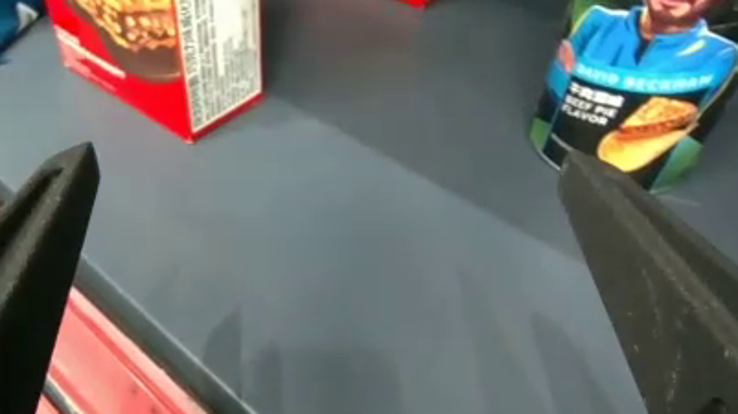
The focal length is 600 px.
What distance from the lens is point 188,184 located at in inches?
10.27

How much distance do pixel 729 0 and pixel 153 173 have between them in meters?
0.23

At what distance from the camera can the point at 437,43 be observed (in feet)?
1.15

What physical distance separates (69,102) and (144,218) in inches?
3.54

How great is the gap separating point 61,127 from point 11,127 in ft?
0.08

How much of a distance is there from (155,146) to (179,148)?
12mm

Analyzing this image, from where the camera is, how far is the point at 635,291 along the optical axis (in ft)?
0.34

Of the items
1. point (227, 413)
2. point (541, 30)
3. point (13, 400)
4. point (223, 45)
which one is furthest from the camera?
point (541, 30)

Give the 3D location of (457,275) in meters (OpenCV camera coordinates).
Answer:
(0.034, 0.026, 0.248)

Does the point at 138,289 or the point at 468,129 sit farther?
the point at 468,129

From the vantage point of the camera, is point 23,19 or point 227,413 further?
point 23,19

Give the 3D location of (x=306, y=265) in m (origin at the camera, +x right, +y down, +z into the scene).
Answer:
(-0.026, 0.023, 0.241)

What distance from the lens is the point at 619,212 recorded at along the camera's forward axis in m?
0.11

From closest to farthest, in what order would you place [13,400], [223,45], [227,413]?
[13,400] → [227,413] → [223,45]

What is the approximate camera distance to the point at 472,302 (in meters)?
0.24

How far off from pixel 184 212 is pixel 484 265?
0.12 metres

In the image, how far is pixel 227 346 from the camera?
21.5 cm

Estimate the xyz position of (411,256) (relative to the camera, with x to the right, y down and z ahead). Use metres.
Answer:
(0.016, 0.019, 0.250)

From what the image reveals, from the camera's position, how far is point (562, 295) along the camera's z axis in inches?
9.80

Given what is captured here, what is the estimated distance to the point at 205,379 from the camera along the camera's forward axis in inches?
8.18

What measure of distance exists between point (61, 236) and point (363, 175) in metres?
0.18

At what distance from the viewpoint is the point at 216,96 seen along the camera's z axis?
0.28 m

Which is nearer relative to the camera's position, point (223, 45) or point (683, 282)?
point (683, 282)
